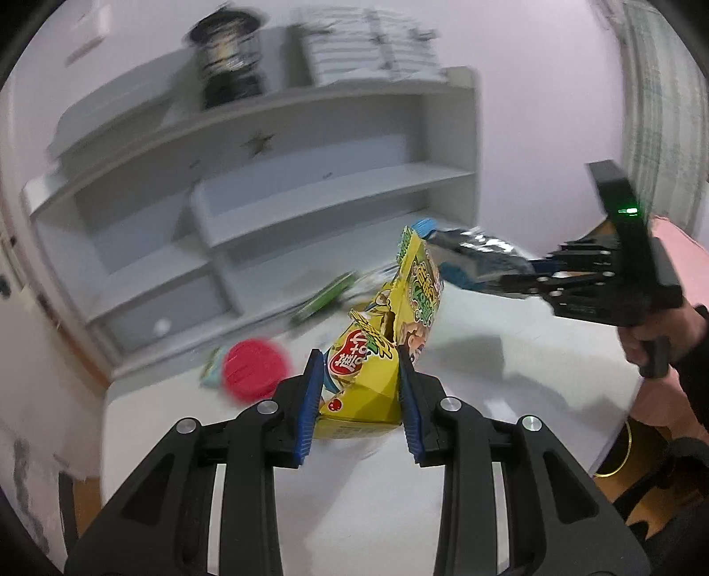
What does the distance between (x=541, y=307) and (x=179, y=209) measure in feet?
1.983

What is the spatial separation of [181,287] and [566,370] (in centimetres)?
51.8

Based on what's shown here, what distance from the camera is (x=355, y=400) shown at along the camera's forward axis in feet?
0.322

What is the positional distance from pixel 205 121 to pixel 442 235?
323 mm

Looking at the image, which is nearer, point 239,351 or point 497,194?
point 239,351

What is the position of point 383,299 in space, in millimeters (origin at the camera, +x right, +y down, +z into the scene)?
(15, 6, 139)

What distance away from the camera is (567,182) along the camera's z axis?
39.52 inches

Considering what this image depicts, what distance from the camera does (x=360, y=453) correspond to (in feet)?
0.710

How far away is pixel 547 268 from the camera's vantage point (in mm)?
208

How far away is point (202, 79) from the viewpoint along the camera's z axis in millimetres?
291

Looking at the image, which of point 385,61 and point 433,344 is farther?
point 385,61

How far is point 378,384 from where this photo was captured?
10.2cm

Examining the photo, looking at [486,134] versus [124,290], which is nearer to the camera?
[124,290]

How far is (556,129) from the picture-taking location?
2.531ft

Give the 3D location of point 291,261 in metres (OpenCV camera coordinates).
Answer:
(-0.119, -0.048, 0.500)

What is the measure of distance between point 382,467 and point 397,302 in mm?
165

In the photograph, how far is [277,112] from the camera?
0.389 m
